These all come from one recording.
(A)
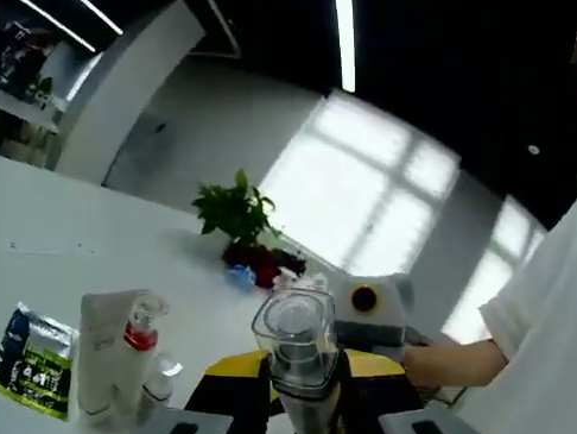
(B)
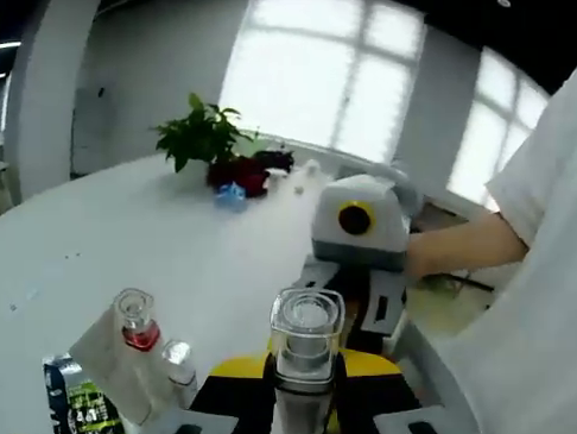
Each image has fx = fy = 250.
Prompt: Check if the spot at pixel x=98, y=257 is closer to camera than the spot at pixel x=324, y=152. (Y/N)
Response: Y

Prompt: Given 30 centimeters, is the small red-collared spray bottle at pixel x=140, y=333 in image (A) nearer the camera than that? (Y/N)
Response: Y

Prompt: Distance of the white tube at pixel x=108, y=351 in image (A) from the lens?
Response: 15 centimeters

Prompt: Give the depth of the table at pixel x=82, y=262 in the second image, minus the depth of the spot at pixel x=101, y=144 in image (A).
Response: -167 centimeters

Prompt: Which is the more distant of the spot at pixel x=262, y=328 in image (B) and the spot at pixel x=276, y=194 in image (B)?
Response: the spot at pixel x=276, y=194 in image (B)

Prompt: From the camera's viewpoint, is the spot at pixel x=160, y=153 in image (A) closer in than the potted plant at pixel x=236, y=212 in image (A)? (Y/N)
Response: N

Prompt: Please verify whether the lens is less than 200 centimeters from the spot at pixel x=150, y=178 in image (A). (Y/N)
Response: N

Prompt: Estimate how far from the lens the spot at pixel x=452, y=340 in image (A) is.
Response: 185 centimeters

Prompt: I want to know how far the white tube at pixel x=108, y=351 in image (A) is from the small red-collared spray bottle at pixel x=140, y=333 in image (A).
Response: 5 centimeters

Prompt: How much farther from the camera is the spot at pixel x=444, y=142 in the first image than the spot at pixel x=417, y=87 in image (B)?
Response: 44 centimeters

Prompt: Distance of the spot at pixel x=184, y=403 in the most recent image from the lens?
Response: 22 centimeters

